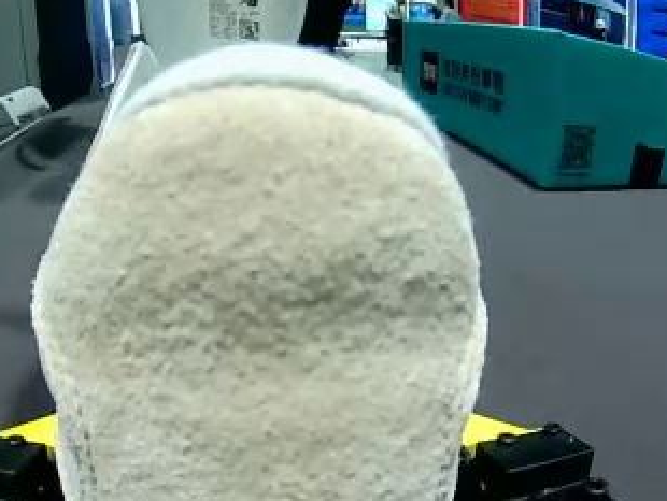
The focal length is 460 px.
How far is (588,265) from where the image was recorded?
0.851ft

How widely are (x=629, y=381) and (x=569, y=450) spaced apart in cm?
13.1

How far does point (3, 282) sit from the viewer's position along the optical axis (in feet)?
0.714

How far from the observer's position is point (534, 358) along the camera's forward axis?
0.608ft

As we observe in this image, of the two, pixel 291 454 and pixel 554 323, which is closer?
pixel 291 454

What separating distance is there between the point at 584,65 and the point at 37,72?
514.2 centimetres

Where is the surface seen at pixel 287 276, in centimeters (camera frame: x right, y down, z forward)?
(-0.5, 0.3, 5.4)

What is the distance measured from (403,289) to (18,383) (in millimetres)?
175

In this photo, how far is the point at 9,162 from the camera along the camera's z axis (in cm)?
45.1

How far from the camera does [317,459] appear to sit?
55 mm

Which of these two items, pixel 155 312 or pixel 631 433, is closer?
pixel 155 312

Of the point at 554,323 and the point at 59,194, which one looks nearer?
the point at 554,323

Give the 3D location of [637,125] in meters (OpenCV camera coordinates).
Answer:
(0.310, -0.120, 0.370)

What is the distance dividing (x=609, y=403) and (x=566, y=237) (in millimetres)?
163

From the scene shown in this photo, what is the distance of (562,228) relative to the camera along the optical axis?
0.307 metres

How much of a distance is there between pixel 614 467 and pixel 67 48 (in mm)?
5334

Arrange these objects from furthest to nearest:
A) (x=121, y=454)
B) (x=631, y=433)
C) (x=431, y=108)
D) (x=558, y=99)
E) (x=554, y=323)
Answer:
1. (x=431, y=108)
2. (x=558, y=99)
3. (x=554, y=323)
4. (x=631, y=433)
5. (x=121, y=454)

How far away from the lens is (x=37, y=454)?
6.4 cm

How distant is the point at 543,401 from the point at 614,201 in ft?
0.952

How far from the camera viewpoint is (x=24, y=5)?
3.498m

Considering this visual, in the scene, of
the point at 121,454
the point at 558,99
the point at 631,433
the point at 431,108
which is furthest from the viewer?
the point at 431,108

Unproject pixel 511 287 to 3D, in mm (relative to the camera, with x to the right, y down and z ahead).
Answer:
(98, 20, 237)

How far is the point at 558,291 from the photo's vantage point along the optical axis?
0.233 metres
